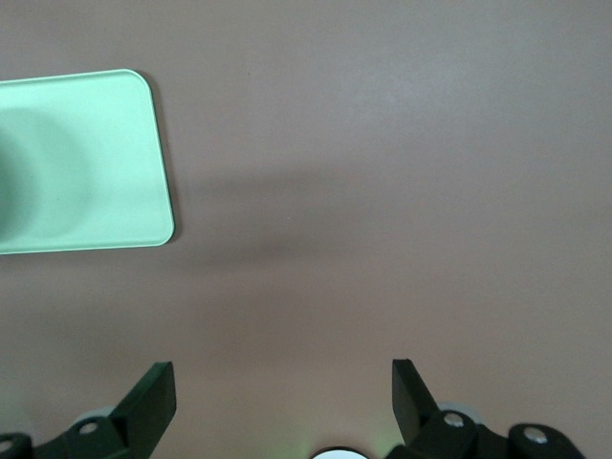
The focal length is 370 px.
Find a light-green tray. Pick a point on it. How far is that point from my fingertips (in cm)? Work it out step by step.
Where the fingertips would meet: pixel (283, 365), depth ≈ 16.4 cm
Light-green tray: pixel (83, 185), depth ≈ 58.4 cm
Forward = object depth - fingertip depth = 58.4 - 16.4 = 42.0 cm
Right of the fingertips ≈ -34.6 cm
Down from the fingertips ≈ -13.1 cm
Distance = √(forward² + right² + down²) = √(42.0² + (-34.6)² + (-13.1)²) = 56.0 cm
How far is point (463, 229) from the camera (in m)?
0.556
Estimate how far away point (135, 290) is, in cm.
63.1
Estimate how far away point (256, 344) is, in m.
0.641
